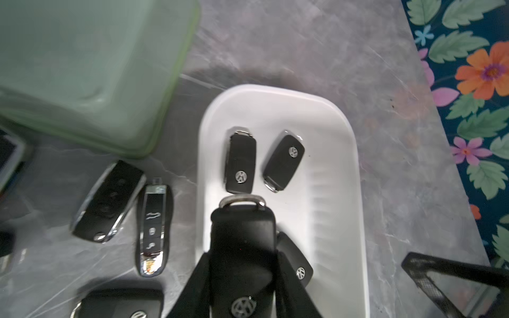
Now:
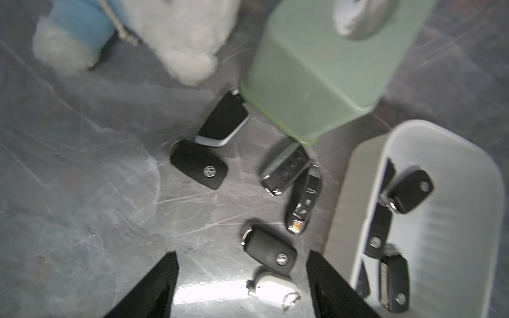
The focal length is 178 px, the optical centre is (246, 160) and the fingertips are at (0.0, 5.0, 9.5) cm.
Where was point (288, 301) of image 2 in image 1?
out of view
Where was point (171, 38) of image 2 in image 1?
out of view
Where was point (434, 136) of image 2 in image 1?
[272, 97]
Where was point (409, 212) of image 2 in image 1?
[287, 185]
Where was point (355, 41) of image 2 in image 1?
out of view
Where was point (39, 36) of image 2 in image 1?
out of view
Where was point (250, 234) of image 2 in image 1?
[80, 310]
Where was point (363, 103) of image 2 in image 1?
[84, 95]
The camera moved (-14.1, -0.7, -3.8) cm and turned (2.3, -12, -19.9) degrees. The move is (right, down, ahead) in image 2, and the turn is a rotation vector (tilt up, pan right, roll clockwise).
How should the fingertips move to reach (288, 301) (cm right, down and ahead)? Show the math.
In image 1: out of view, so can't triangulate
Depth ~ 20.7 cm
Right of the camera ~ 4.9 cm
Down from the camera ~ 15.5 cm
From the fingertips = (right, down, depth) - fingertips = (4.9, 15.5, 20.7) - (0.0, 5.0, 9.5) = (4.9, 10.5, 11.2) cm
Is that point where the fingertips would close? no
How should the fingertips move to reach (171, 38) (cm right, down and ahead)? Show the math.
In image 1: out of view, so can't triangulate
Depth ~ 16.8 cm
Right of the camera ~ -7.0 cm
Down from the camera ~ -10.8 cm
From the fingertips = (right, down, depth) - fingertips = (-7.0, -10.8, 16.8) - (0.0, 5.0, 9.5) = (-7.0, -15.8, 7.3) cm
Is that point where the fingertips would close? no
